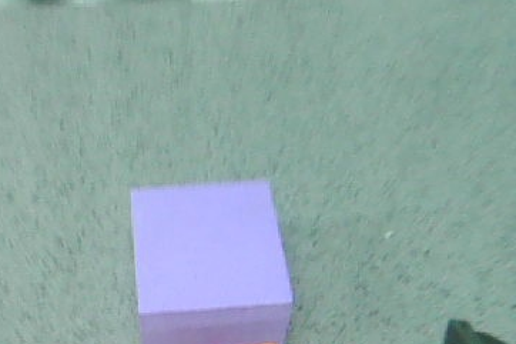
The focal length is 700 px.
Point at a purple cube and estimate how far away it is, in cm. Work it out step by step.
Position in the image: (213, 284)
Edges: (137, 275), (285, 263)
Apparent size = sqrt((285 - 137)**2 + (275 - 263)**2) = 148 px
True size ~ 5.9 cm
Depth = focal length * true size / apparent size = 700 * 5.9 / 148 = 27.9 cm
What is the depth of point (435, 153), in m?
0.39
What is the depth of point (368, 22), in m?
0.46
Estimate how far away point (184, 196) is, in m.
0.30
